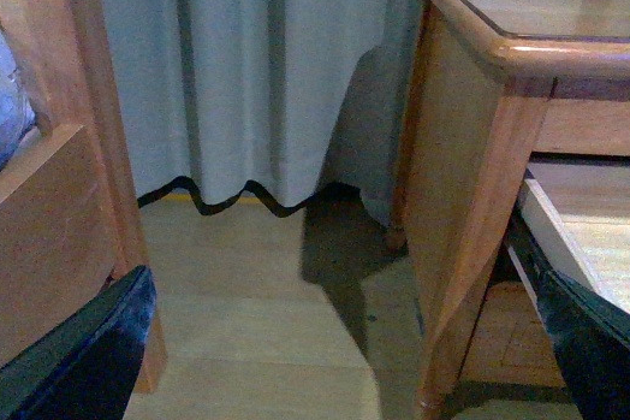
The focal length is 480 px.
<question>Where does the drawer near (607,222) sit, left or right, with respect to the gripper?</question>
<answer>Right, no doubt.</answer>
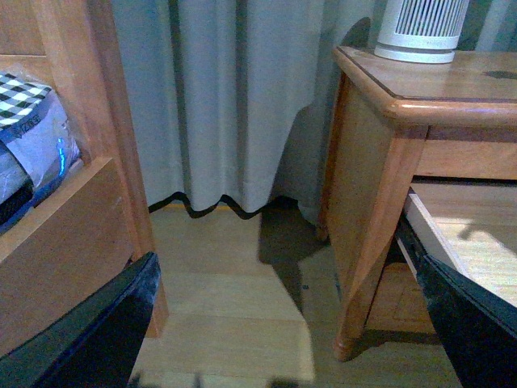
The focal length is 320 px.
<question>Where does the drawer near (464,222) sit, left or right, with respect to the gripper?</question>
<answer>Right, no doubt.</answer>
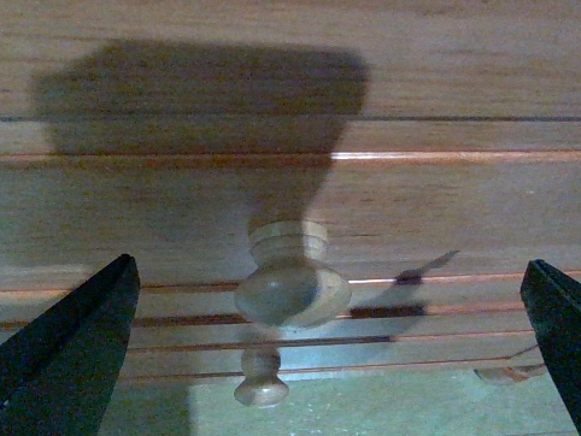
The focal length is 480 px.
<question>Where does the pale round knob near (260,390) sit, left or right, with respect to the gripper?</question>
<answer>Left, no doubt.</answer>
